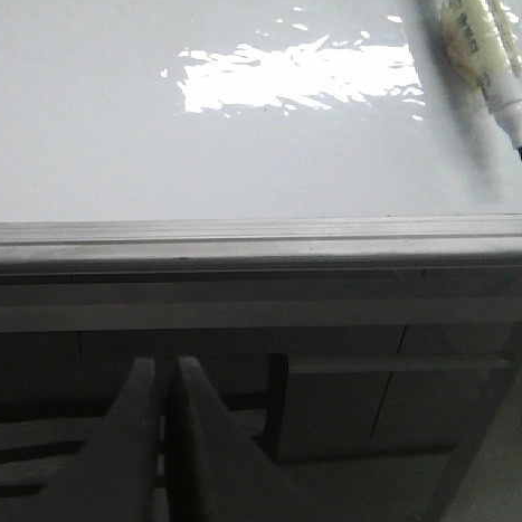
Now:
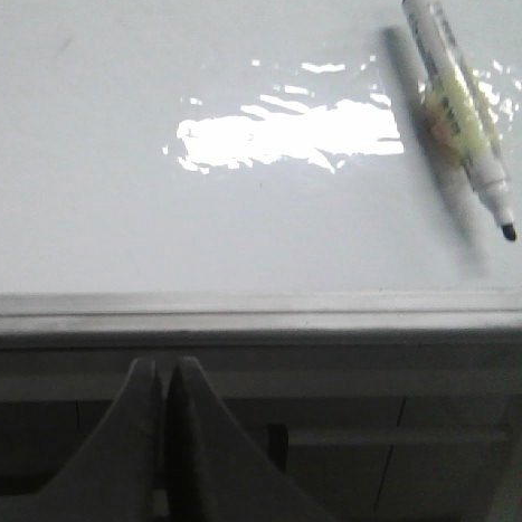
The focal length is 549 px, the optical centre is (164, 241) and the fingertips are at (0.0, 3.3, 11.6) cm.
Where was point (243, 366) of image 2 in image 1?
[243, 293]
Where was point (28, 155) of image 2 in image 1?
[17, 80]
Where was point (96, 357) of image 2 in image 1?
[94, 285]
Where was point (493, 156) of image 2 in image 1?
[512, 75]
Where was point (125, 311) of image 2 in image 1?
[122, 238]
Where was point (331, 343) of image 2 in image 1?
[335, 270]
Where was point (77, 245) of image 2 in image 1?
[71, 173]
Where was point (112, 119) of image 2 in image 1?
[106, 40]
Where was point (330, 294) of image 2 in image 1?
[335, 220]
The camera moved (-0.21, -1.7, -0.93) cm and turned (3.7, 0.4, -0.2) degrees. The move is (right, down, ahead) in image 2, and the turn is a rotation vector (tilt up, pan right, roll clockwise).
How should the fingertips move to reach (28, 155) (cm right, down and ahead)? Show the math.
Match in image 1: (17, 80)
Lens distortion: small
Corrected for the turn = (17, 80) rotated by (-3.7, -0.4, 0.2) degrees = (16, 117)
Shift in y = 117 - 155 = -38 px
Pixels from centre = 117 - 241 = -124 px
Depth = (focal length * move down - pixels from centre * move ahead) / shift = (549 * (-1.7) - (-124) * (-0.93)) / (-38) = (-933.3 - 115.32) / (-38) = -1048.62 / (-38) = 27.6 cm
Right of the camera = (x - centre x) * depth / focal length = (28 - 164) * 27.6 / 549 = -6.8 cm
Down from the camera = (y - centre y) * depth / focal length = (155 - 241) * 27.6 / 549 = -4.3 cm
From the fingertips = (right, down, depth) - fingertips = (-6.8, -4.3, 27.6) - (0.0, 3.3, 11.6) = (-6.8, -7.6, 16.0) cm
Would the fingertips close on that exact spot? no
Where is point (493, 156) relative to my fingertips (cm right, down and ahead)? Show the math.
Match in image 1: (512, 75)
Lens distortion: small
Corrected for the turn = (512, 75) rotated by (-3.7, -0.4, 0.2) degrees = (501, 115)
Shift in y = 115 - 156 = -41 px
Pixels from centre = 115 - 241 = -126 px
Depth = (focal length * move down - pixels from centre * move ahead) / shift = (549 * (-1.7) - (-126) * (-0.93)) / (-41) = (-933.3 - 117.18) / (-41) = -1050.48 / (-41) = 25.6 cm
Right of the camera ≈ 15.1 cm
Down from the camera ≈ -3.9 cm
From the fingertips = (right, down, depth) - fingertips = (15.1, -3.9, 25.6) - (0.0, 3.3, 11.6) = (15.1, -7.2, 14.0) cm
Would the fingertips close on that exact spot? no
